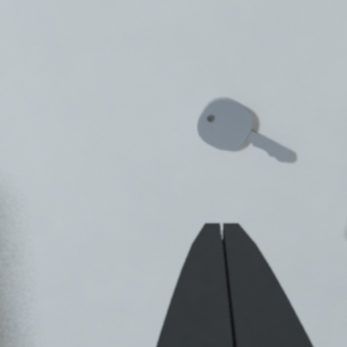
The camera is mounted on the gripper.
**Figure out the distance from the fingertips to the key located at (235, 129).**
67 mm

